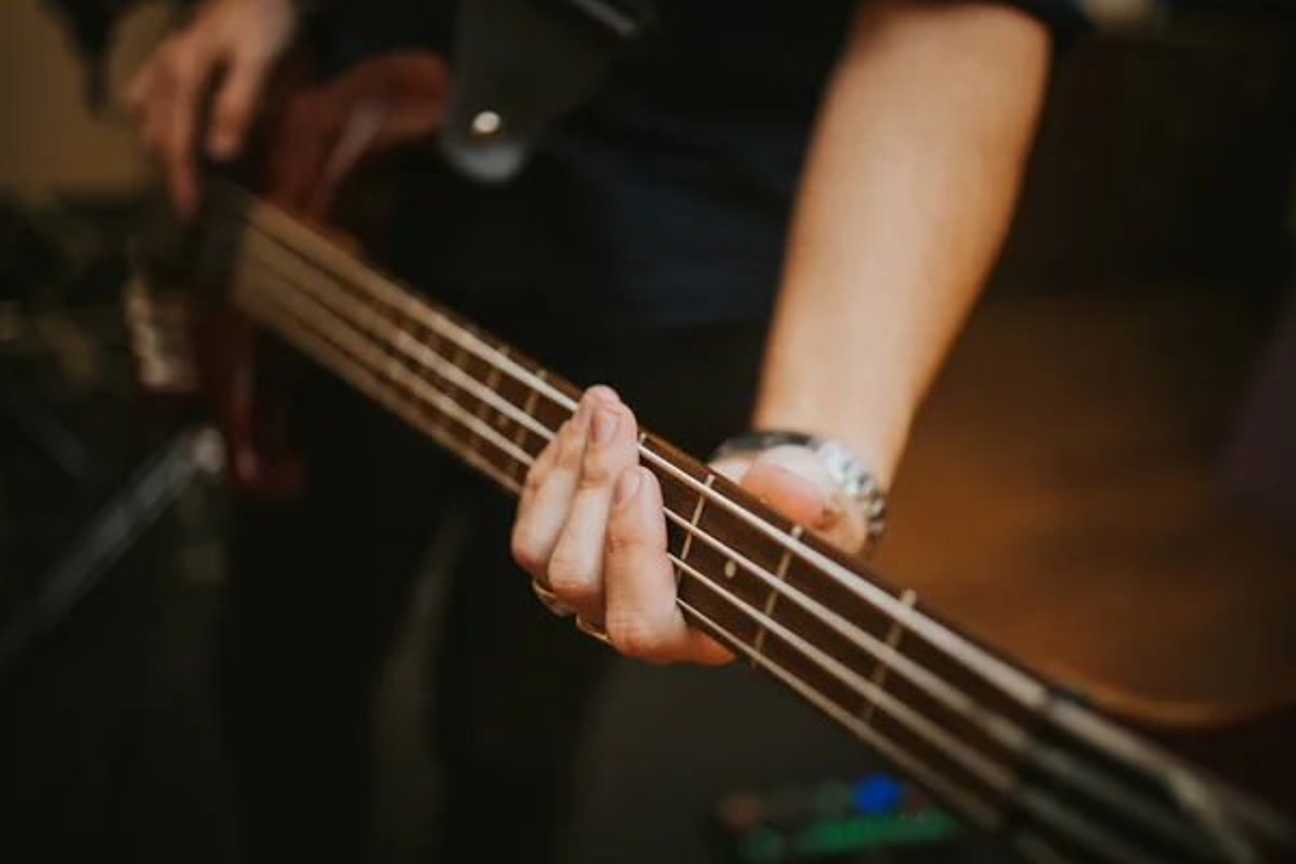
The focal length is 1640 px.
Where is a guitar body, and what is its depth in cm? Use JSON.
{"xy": [210, 325], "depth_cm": 110.7}
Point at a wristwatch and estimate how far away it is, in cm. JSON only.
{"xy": [834, 467], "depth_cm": 71.1}
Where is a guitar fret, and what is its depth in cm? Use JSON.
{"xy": [776, 588], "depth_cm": 62.3}
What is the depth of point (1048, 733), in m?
0.550
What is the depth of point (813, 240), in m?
0.774
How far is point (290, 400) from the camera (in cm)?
103.6
